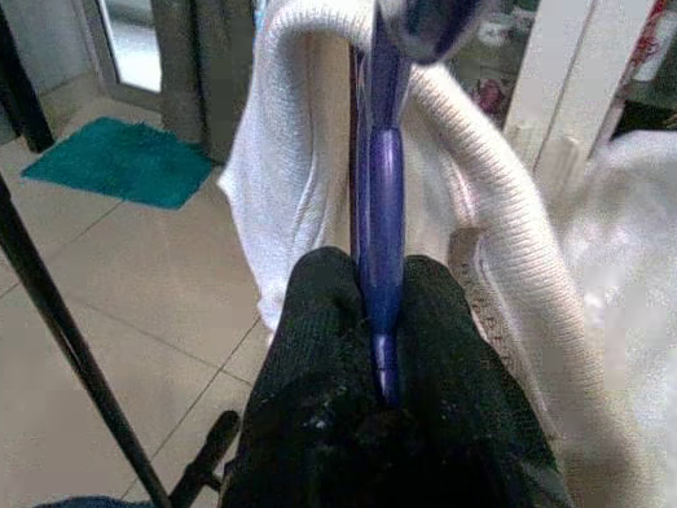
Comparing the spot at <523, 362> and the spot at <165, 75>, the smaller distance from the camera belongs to the spot at <523, 362>.
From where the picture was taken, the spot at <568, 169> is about 71.6 centimeters away.
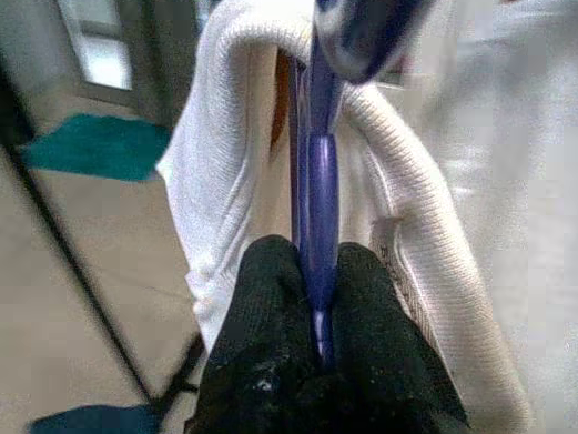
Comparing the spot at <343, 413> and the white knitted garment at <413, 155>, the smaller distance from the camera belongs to the spot at <343, 413>.
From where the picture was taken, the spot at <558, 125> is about 27.7 centimeters away.
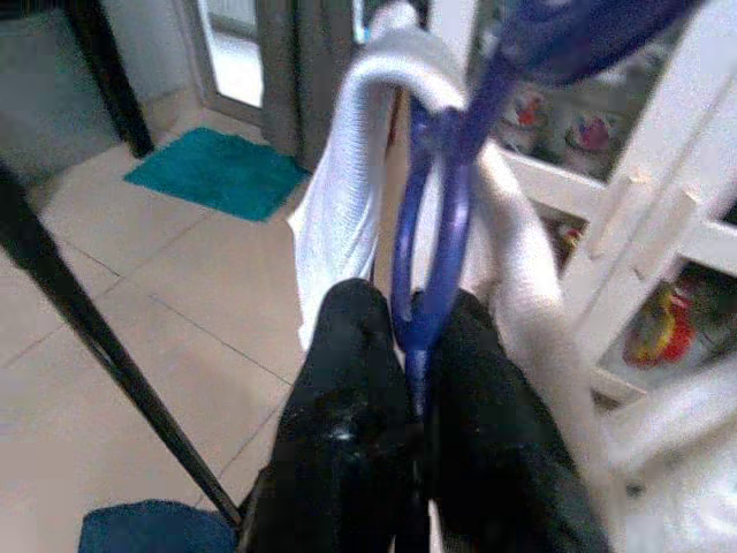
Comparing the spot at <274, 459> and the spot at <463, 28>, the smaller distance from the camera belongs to the spot at <274, 459>.
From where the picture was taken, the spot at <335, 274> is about 13.8 centimeters away.
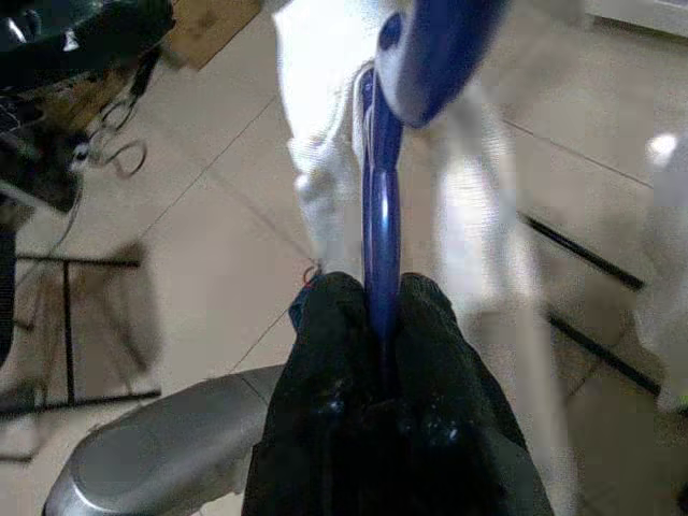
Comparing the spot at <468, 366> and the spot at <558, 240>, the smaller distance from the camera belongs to the spot at <468, 366>.
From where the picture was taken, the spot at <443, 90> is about 6.6 centimeters away.
